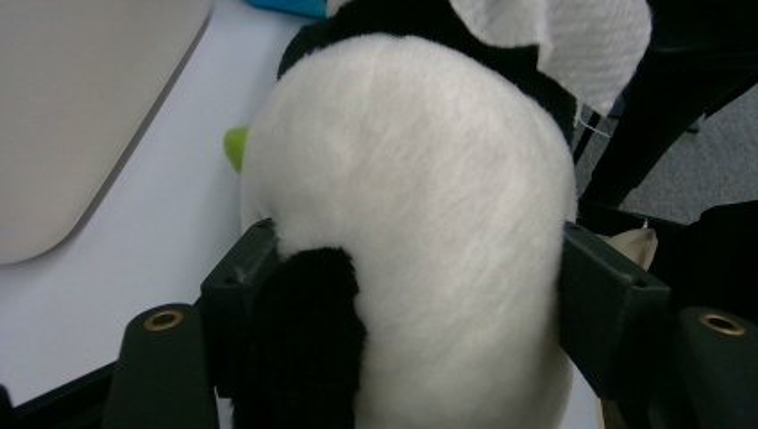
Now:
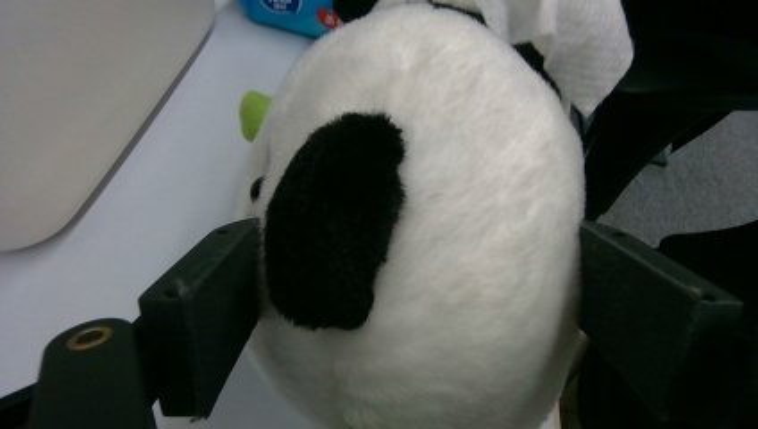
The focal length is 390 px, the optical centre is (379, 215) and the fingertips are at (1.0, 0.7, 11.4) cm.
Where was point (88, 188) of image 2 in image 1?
[89, 194]
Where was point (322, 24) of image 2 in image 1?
[324, 3]
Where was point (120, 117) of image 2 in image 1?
[118, 116]
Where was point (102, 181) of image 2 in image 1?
[105, 185]
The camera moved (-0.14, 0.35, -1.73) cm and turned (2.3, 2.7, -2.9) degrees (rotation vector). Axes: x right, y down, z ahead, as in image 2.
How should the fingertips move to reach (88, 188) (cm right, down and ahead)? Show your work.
In image 1: (89, 194)
Lens distortion: small
Without the rotation = (89, 194) rotated by (-2.3, -2.7, 2.9) degrees = (61, 194)
Shift in x = 61 - 88 = -27 px
Pixels from centre = 61 - 379 = -318 px
Depth = (focal length * move right - pixels from centre * move ahead) / shift = (390 * (-0.14) - (-318) * (-1.73)) / (-27) = (-54.6 - 550.14) / (-27) = -604.74 / (-27) = 22.4 cm
Right of the camera ~ -16.9 cm
Down from the camera ~ -1.5 cm
From the fingertips = (right, down, depth) - fingertips = (-16.9, -1.5, 22.4) - (1.0, 0.7, 11.4) = (-17.9, -2.2, 11.0) cm
Between the fingers? no
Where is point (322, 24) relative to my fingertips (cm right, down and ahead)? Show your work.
In image 1: (324, 3)
Lens distortion: small
Without the rotation = (324, 3) rotated by (-2.3, -2.7, 2.9) degrees = (317, 19)
Shift in x = 317 - 322 = -5 px, too small to triangulate
Depth ~ 31.4 cm
Right of the camera = (x - centre x) * depth / focal length = (322 - 379) * 31.4 / 390 = -4.6 cm
Down from the camera = (y - centre y) * depth / focal length = (24 - 215) * 31.4 / 390 = -15.4 cm
From the fingertips = (right, down, depth) - fingertips = (-4.6, -15.4, 31.4) - (1.0, 0.7, 11.4) = (-5.6, -16.1, 20.0) cm
Between the fingers? no
